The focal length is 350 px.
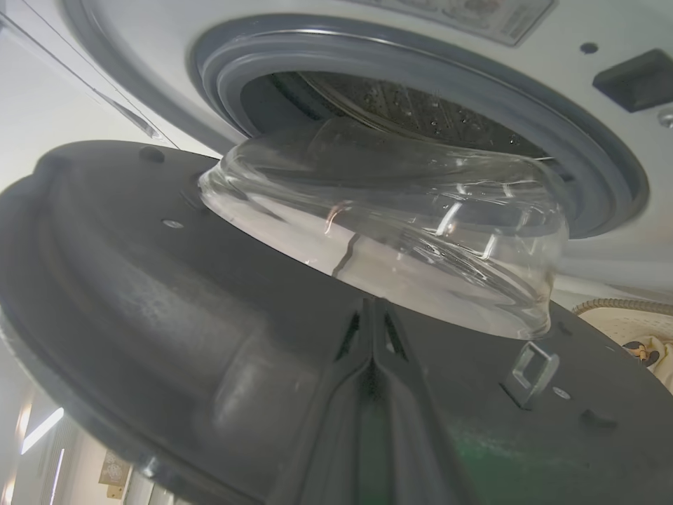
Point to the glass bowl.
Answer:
(392, 217)

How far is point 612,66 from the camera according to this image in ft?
0.367

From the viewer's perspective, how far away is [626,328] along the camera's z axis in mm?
393

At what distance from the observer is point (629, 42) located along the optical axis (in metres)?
0.101

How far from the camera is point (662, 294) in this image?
1.044 feet

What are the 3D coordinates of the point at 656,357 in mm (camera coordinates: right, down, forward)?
(405, 131, 389)

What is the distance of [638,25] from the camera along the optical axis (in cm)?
9.5

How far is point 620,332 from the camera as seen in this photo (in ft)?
1.305

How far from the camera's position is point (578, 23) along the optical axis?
104 millimetres

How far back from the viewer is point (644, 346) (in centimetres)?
39.2
